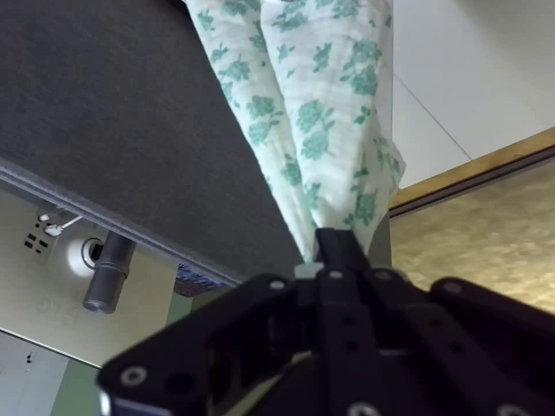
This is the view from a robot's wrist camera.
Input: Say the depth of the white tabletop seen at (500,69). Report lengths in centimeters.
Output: Around 75.7 cm
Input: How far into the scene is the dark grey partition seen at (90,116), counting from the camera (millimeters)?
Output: Around 526 mm
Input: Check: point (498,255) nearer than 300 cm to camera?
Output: Yes
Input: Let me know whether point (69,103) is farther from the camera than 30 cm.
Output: Yes
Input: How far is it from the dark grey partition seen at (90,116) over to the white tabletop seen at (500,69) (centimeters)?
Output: Around 67.6 cm
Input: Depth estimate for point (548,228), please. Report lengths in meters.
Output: Around 2.113 m
